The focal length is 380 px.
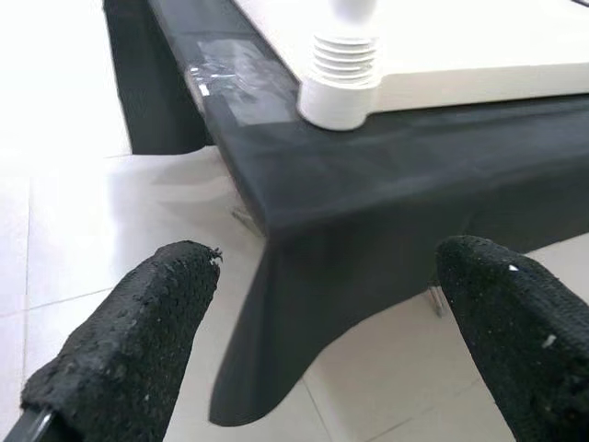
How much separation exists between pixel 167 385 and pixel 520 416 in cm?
6.6

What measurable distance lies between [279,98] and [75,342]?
0.269 meters

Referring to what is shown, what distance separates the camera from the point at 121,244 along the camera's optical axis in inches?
43.65

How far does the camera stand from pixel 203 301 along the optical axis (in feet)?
0.313

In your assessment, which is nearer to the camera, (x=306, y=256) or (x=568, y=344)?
(x=568, y=344)

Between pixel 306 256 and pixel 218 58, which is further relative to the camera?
pixel 218 58

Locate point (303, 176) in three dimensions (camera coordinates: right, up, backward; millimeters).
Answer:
(6, 33, -238)

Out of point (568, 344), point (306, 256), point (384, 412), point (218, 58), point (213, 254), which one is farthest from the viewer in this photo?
point (384, 412)

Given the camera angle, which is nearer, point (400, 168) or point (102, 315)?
point (102, 315)

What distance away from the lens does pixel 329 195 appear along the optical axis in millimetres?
228

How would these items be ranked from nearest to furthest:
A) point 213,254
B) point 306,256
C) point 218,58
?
point 213,254 → point 306,256 → point 218,58

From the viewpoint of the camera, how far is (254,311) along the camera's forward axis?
219 millimetres

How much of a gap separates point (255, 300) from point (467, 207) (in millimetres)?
159

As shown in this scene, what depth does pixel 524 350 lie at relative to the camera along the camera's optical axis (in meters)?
0.068

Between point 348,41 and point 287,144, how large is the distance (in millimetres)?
75

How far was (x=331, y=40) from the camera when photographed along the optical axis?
22.0 cm

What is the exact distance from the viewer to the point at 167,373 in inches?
2.83

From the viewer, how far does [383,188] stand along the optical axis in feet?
0.780

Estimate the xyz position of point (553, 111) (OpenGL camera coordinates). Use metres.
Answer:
(0.247, 0.110, -0.348)

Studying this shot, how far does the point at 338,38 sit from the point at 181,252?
7.23 inches

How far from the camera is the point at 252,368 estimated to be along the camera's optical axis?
0.787ft

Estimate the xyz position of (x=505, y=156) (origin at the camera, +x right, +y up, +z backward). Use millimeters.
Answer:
(163, 55, -282)
